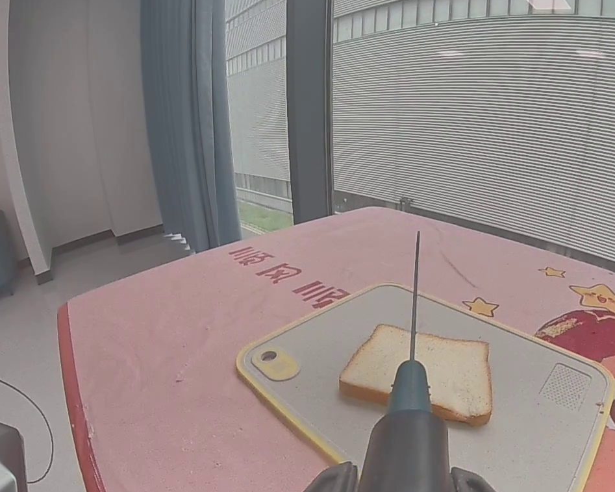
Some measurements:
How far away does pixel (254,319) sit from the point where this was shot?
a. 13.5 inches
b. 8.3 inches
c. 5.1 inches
a
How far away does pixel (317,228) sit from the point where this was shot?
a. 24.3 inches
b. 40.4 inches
a
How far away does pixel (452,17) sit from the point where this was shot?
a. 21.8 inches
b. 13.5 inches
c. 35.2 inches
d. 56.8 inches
c
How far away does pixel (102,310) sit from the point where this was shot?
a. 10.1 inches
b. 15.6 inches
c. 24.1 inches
b
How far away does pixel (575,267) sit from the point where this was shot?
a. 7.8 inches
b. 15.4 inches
b
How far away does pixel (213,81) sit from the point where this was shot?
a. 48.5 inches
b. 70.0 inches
b
